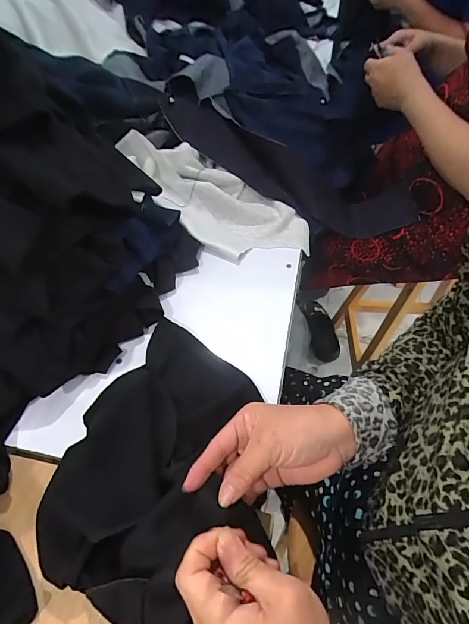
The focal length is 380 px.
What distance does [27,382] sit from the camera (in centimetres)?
43.5

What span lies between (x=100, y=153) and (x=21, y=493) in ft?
1.413

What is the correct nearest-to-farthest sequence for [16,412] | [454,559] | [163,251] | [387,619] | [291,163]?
1. [454,559]
2. [387,619]
3. [16,412]
4. [163,251]
5. [291,163]

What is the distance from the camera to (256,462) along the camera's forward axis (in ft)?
0.956

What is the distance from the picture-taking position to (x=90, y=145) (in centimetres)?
50.4

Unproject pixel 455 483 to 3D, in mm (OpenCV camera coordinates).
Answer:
(133, 103, 229)

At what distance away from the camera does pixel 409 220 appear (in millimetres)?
721

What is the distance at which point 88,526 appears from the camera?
0.337 meters

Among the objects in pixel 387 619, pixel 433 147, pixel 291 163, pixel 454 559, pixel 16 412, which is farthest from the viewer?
pixel 291 163

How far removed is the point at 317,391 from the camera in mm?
551

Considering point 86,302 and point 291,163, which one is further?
point 291,163

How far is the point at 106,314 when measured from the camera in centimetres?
48.6

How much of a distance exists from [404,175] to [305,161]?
0.195 meters

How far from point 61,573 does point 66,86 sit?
73.6 centimetres

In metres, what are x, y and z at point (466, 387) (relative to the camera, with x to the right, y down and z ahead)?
(0.156, 0.051, 0.256)

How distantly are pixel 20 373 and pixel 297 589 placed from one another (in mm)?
357

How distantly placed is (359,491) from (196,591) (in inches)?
8.59

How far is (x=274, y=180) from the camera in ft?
2.293

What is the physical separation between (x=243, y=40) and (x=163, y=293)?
778 millimetres

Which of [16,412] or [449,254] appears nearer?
[16,412]

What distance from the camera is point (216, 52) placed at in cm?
81.5

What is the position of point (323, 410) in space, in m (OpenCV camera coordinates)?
(0.074, 0.083, 0.318)
